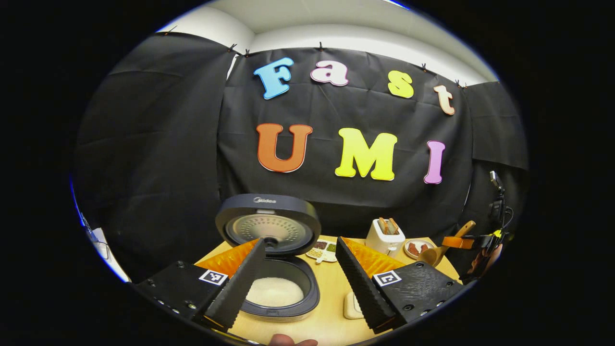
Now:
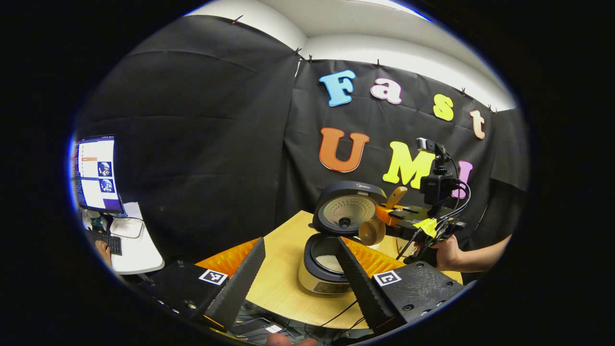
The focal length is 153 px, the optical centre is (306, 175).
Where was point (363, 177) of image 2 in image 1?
[312, 175]
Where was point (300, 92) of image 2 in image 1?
[233, 90]
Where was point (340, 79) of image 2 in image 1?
[276, 68]
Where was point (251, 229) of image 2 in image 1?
[204, 245]
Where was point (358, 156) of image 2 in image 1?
[301, 152]
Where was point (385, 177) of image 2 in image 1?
[338, 171]
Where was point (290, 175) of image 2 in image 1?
[232, 183]
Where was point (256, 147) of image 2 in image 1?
[187, 158]
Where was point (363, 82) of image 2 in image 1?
[303, 68]
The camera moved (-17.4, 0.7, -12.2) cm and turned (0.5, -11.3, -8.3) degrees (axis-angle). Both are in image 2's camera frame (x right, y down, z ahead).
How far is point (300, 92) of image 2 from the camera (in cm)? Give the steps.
Match in image 1: (233, 90)
Lens distortion: too large to triangulate
Estimated depth ≈ 95.4 cm
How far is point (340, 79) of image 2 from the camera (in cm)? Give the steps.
Match in image 1: (276, 68)
Lens distortion: too large to triangulate
Estimated depth ≈ 88.7 cm
